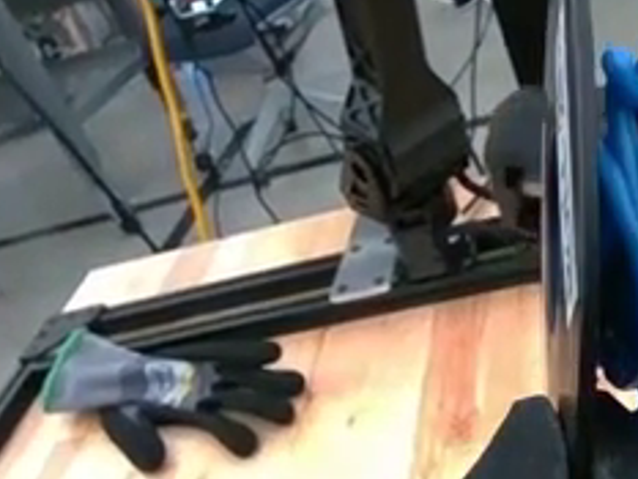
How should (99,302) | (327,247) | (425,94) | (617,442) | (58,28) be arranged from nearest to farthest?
(617,442) → (425,94) → (327,247) → (99,302) → (58,28)

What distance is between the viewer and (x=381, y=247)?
72.4cm

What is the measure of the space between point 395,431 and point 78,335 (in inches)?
12.11

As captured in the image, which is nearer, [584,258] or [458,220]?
[584,258]

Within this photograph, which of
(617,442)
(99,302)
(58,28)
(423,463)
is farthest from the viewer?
(58,28)

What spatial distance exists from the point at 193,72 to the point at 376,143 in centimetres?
299.0

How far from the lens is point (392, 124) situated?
59.7 centimetres

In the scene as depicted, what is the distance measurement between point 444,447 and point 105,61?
281.3cm

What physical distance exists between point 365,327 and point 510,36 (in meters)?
0.472

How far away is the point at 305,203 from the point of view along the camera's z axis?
8.416 ft

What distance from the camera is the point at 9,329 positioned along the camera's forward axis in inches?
105.08

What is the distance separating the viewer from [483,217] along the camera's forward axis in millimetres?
721

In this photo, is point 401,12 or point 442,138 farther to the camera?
point 442,138

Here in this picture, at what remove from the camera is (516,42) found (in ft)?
3.295

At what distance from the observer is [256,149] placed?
2971 millimetres

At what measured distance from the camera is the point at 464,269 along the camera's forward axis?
2.187 ft

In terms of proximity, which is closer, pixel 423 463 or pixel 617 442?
pixel 617 442

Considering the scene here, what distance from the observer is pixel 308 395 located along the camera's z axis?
2.119 feet

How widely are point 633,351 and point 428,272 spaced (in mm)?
571

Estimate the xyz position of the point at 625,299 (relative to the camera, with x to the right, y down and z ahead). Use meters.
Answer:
(0.037, 0.007, 0.101)

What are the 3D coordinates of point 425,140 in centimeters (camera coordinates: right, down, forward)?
(7.6, -6.8, 61.4)

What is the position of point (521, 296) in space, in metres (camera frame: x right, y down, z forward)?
(0.150, 0.042, 0.639)

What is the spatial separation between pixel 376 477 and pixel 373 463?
12mm
